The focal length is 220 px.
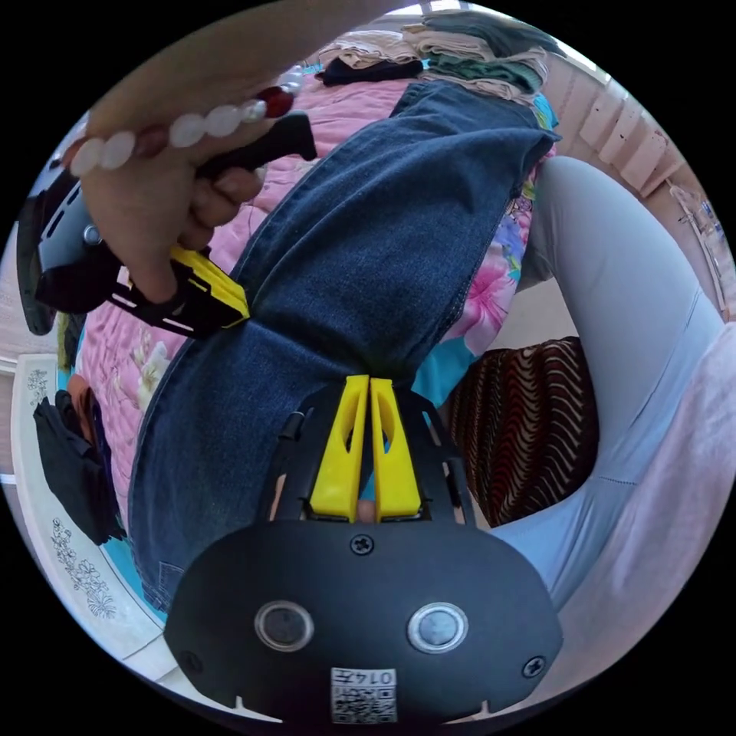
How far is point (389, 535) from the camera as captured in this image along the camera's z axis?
0.049 meters

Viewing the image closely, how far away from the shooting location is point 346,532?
49mm

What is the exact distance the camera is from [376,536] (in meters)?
0.049

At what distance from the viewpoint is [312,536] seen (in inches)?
1.88

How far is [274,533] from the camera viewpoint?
0.047 m

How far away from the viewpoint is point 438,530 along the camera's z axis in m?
0.049
